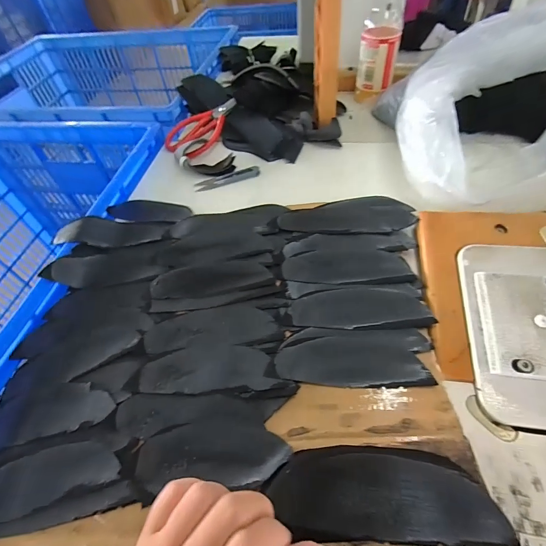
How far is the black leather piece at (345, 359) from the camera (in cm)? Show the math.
Edges: (273, 362), (422, 363)
Real size across the view ≈ 14.0 cm
Apparent size = √((422 - 273)² + (363 - 362)²) = 149 px
Focal length ≈ 330 px
Depth = focal length · real size / apparent size = 330 · 14.0 / 149 = 31.0 cm
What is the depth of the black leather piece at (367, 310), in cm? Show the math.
Edges: (282, 318), (435, 318)
Real size across the view ≈ 15.6 cm
Apparent size = 435 - 282 = 153 px
Depth = focal length · real size / apparent size = 330 · 15.6 / 153 = 33.6 cm
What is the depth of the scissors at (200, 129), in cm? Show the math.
Edges: (164, 144), (236, 105)
Real size across the view ≈ 14.3 cm
Apparent size = √((236 - 164)² + (144 - 105)²) = 82 px
Depth = focal length · real size / apparent size = 330 · 14.3 / 82 = 57.5 cm
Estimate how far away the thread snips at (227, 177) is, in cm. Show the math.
Edges: (195, 188), (260, 170)
Real size across the view ≈ 10.4 cm
Apparent size = √((260 - 195)² + (188 - 170)²) = 67 px
Depth = focal length · real size / apparent size = 330 · 10.4 / 67 = 51.2 cm
